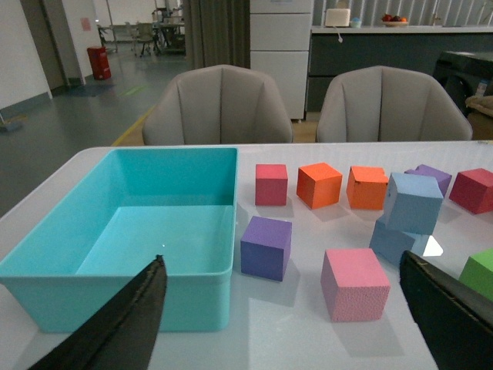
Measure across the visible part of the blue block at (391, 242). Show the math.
Physical span ~ 7.6 cm
Opposite edges: (373, 234), (422, 255)
Span in pixels = sqrt((422 - 373)**2 + (255 - 234)**2) = 53 px
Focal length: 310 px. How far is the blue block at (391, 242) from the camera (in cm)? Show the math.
Depth = focal length * physical span / span in pixels = 310 * 7.6 / 53 = 44.5 cm
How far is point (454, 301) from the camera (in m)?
0.075
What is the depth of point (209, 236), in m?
0.510
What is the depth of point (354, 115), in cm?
101.9
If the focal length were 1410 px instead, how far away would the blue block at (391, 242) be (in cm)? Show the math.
Depth = focal length * physical span / span in pixels = 1410 * 7.6 / 53 = 202.2 cm
